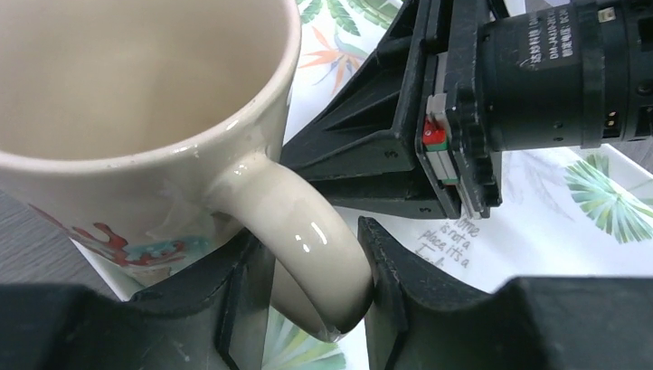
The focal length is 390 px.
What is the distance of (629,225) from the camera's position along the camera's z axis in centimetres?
27.5

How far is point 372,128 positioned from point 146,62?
0.09 meters

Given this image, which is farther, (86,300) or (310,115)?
(310,115)

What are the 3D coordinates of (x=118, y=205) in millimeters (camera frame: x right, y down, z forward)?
(-46, 5, 85)

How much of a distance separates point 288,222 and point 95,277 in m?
0.15

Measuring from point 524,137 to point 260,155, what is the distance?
11.2cm

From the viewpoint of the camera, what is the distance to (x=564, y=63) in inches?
5.37

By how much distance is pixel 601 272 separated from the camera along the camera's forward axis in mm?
250

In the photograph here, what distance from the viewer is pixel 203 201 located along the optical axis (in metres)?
0.10

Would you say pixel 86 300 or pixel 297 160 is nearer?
pixel 86 300

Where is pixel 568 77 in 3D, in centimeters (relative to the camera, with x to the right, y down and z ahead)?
(8.5, -3.8, 13.7)

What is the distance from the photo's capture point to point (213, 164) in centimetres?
8.6

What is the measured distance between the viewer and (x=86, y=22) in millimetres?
124

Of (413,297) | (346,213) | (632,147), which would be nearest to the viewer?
(413,297)

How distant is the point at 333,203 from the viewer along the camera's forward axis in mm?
199

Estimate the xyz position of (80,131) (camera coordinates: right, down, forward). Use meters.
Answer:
(-0.086, -0.019, 0.134)

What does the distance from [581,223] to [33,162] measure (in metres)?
0.30

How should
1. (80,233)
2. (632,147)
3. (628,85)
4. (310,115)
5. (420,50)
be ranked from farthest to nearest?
1. (632,147)
2. (310,115)
3. (420,50)
4. (628,85)
5. (80,233)

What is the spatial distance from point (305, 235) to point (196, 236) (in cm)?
4.0

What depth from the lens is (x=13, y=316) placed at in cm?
3.2

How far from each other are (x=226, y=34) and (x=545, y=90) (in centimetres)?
11.4

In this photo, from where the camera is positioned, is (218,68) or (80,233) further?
(218,68)

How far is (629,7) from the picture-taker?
0.434 feet
